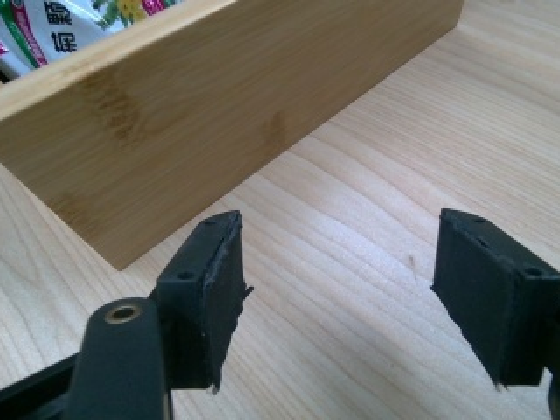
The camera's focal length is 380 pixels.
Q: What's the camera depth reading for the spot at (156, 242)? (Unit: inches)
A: 6.1 inches
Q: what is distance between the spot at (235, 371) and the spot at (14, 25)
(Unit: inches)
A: 5.2 inches
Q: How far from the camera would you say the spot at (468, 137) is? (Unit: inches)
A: 6.8 inches
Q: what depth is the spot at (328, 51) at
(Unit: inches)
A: 6.2 inches
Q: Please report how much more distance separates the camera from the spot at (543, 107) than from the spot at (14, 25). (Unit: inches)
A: 2.0 inches
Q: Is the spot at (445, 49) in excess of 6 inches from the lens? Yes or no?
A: yes
